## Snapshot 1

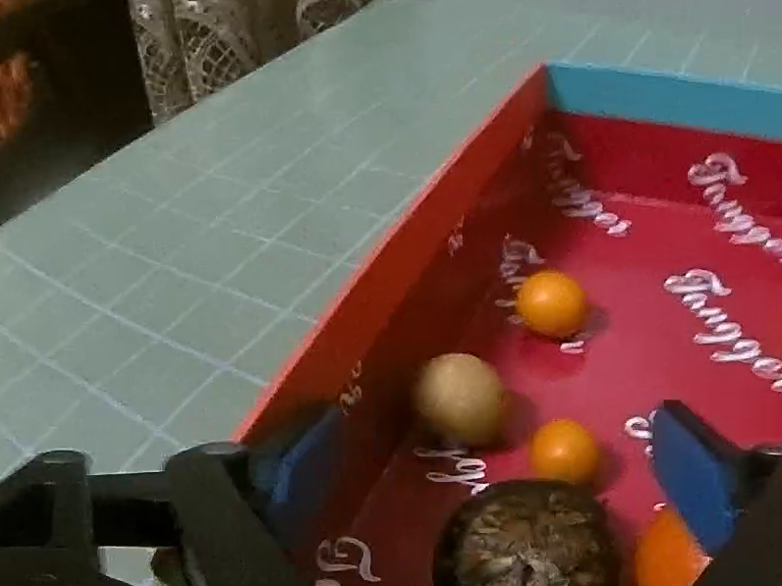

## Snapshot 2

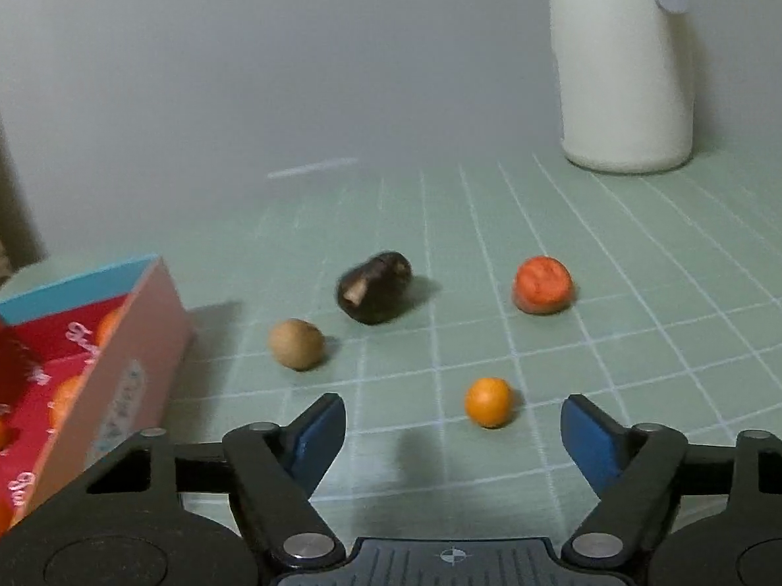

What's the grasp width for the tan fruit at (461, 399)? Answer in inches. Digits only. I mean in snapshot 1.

1.0

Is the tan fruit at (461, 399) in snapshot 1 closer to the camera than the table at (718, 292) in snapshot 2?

Yes

